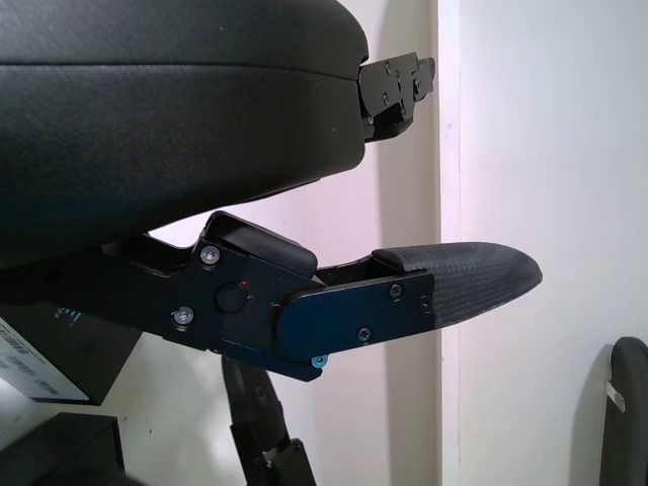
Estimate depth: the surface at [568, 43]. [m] 0.564 metres.
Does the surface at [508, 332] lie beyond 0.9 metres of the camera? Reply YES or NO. NO.
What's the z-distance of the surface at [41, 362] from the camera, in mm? 168 millimetres.
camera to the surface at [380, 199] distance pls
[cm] 61.3 centimetres.
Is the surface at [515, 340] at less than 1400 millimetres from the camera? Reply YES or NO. YES.
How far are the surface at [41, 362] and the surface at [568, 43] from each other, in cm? 70.2 centimetres.
